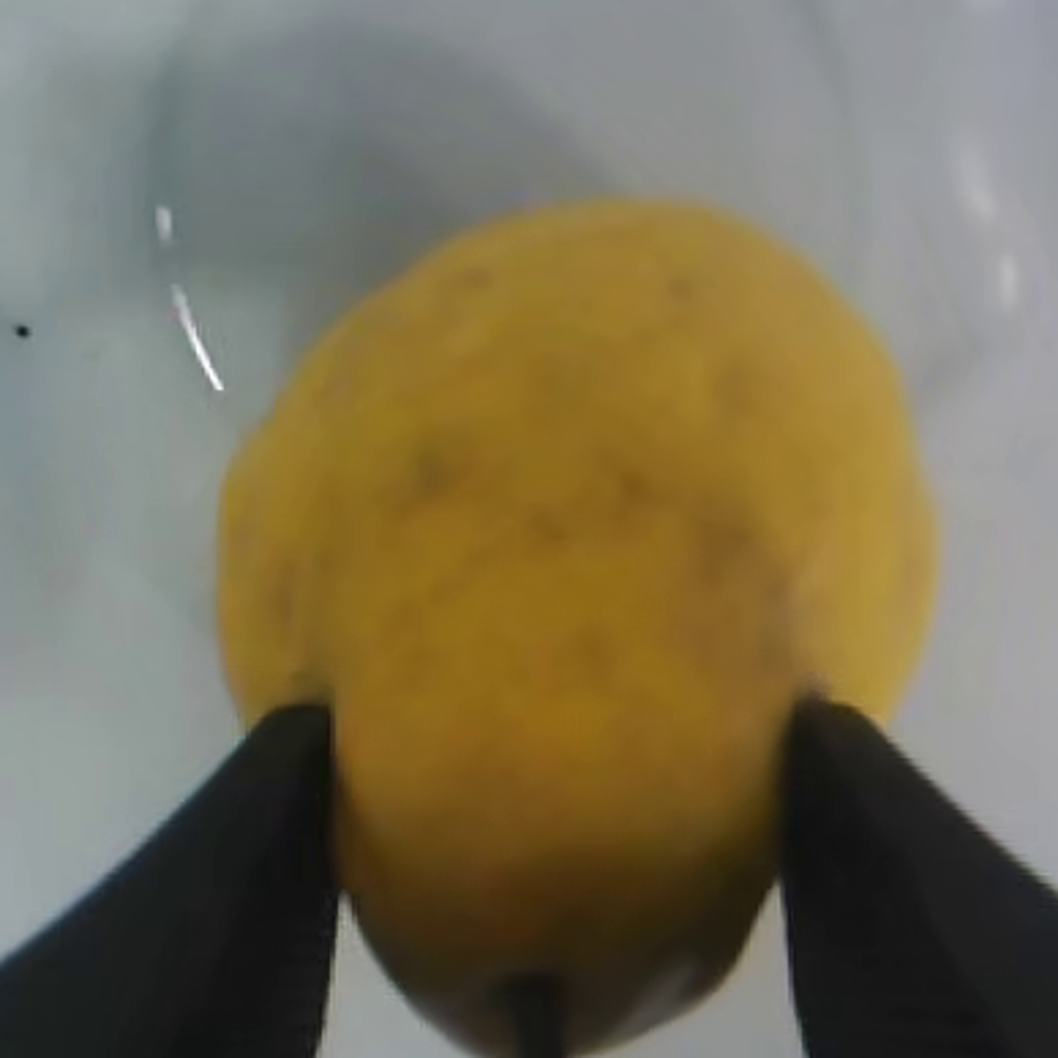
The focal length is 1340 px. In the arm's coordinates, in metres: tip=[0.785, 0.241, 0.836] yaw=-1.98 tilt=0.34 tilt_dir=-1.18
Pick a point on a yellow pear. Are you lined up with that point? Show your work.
Yellow pear: at (579, 633)
Spot straight below the gripper: (563, 804)
Offset right in the picture: about -0.003 m
Offset up in the picture: about 0.020 m
Picture right, in the arm's axes = (cos(yaw), sin(yaw)) = (cos(-1.98), sin(-1.98)) = (-0.398, -0.917)
Picture up, in the arm's axes = (-sin(yaw), cos(yaw)) = (0.917, -0.398)
Move = offset right * picture right + offset up * picture up = -0.003 * (-0.398, -0.917) + 0.020 * (0.917, -0.398) = (0.020, -0.005) m
New position = tip + move = (0.785, 0.241) + (0.020, -0.005) = (0.805, 0.236) m
Distance to move = sqrt(0.020^2 + (-0.005)^2) = 0.021 m
Lined up (within 0.02 m)? 0.021 >= 0.02, so no
